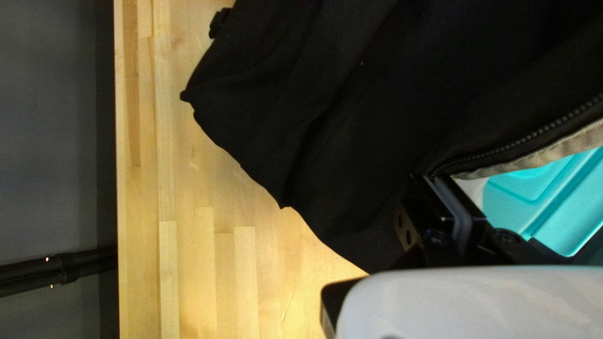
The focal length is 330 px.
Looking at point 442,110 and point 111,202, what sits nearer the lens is point 442,110.
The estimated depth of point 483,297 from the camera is 7.4 centimetres.
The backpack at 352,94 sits 23.5 centimetres from the camera.
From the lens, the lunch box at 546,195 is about 20.2 centimetres away.
